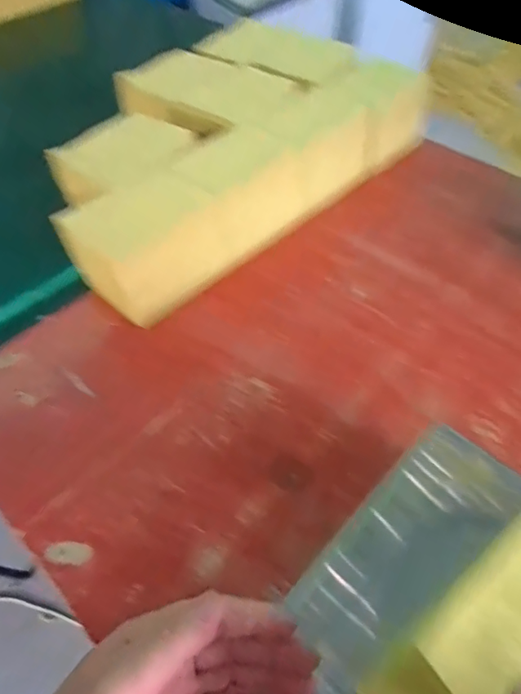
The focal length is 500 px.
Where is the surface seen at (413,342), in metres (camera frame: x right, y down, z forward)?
(0.188, -0.006, 0.609)

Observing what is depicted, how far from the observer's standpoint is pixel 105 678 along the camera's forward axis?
214 mm

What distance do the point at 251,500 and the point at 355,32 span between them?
214.3cm

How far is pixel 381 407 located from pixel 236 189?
38.4cm

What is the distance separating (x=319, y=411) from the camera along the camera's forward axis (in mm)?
548

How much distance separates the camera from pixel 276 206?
2.455 ft

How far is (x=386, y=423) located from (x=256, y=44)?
725mm

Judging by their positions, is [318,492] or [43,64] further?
[43,64]

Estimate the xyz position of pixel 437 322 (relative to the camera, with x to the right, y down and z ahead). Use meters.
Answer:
(0.222, -0.031, 0.624)

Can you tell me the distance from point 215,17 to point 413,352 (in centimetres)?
166.0

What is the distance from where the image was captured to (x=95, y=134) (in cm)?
66.7

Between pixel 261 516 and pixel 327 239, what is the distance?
0.395m

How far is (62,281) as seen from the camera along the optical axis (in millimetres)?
801

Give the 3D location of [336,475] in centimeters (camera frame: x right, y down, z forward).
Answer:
(7.8, 13.1, 50.5)

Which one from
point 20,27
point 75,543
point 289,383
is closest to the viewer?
point 75,543

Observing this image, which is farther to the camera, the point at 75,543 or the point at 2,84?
the point at 2,84

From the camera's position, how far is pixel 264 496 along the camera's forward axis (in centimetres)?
49.2

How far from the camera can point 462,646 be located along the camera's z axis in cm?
22.4

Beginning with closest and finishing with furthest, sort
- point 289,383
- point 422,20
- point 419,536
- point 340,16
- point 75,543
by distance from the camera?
point 419,536
point 75,543
point 289,383
point 340,16
point 422,20

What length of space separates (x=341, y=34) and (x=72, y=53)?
3.451 feet

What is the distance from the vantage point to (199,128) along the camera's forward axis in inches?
29.06

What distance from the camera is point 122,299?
62.6 centimetres
